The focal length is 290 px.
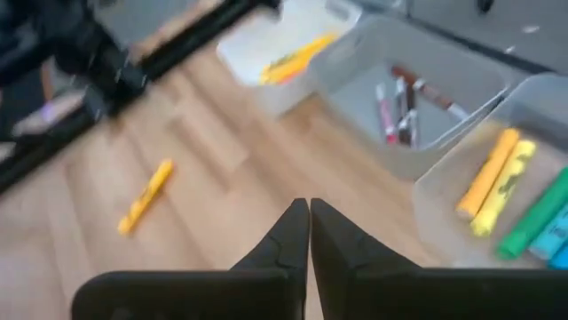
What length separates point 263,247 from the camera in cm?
6.7

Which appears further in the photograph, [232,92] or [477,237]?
[232,92]

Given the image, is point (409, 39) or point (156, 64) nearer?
point (409, 39)

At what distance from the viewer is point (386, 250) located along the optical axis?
0.220 ft

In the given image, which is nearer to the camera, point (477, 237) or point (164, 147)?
point (477, 237)

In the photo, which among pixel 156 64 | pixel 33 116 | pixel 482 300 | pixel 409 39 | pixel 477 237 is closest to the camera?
pixel 482 300

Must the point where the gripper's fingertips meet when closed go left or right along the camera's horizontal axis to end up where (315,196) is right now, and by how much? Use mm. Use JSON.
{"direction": "right", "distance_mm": 32}

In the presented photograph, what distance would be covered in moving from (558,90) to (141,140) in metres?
0.567

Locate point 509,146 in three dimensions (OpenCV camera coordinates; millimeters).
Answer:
(249, -17, 311)

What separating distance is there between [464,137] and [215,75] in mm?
430

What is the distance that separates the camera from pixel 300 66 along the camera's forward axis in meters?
0.479

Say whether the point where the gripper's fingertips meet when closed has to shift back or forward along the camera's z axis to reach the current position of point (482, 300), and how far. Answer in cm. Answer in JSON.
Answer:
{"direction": "back", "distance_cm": 7.4}

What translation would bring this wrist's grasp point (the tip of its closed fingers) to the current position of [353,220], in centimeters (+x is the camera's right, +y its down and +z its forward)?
(7.4, 4.9, 22.8)

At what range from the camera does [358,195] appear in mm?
351

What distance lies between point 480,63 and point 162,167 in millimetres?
436

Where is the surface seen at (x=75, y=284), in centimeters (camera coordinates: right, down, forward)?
(-28.4, 17.0, 39.4)

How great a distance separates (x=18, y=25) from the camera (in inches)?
29.48

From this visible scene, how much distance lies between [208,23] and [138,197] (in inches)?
16.08

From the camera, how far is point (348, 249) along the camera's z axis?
0.067 meters

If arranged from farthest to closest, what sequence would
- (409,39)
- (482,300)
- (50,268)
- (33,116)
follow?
(33,116) > (50,268) > (409,39) > (482,300)

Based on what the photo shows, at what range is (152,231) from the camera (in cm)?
40.5

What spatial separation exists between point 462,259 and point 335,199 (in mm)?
144

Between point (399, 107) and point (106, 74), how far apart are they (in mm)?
512

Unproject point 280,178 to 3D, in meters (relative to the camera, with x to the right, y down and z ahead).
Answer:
(-0.001, 0.022, 0.393)

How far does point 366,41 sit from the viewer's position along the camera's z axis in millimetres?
405

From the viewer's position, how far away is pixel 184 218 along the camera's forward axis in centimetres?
40.3

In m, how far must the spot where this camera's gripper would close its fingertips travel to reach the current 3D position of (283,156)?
0.303
